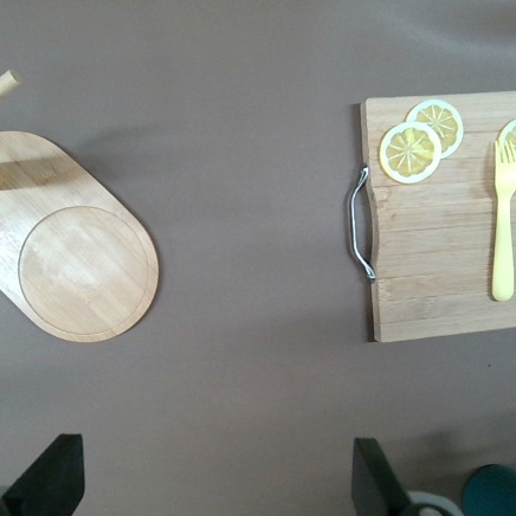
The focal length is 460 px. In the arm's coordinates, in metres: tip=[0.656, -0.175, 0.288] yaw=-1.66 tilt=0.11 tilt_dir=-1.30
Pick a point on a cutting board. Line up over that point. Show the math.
Cutting board: at (431, 249)
Where the gripper would land: (206, 338)
Offset right in the image ≈ 0.223 m
Offset up in the image ≈ 0.085 m
Image right, in the arm's axes = (cos(yaw), sin(yaw)) = (cos(-1.66), sin(-1.66)) = (-0.089, -0.996)
Image up, in the arm's axes = (-sin(yaw), cos(yaw)) = (0.996, -0.089)
Move = offset right × image right + offset up × image up = 0.223 × (-0.089, -0.996) + 0.085 × (0.996, -0.089) = (0.065, -0.230) m
New position = tip + move = (0.656, -0.175) + (0.065, -0.230) = (0.721, -0.405) m
Length of the move = √(0.065² + (-0.230)²) = 0.239 m
Already lined up (within 0.02 m)? 0.239 ≥ 0.02, so no
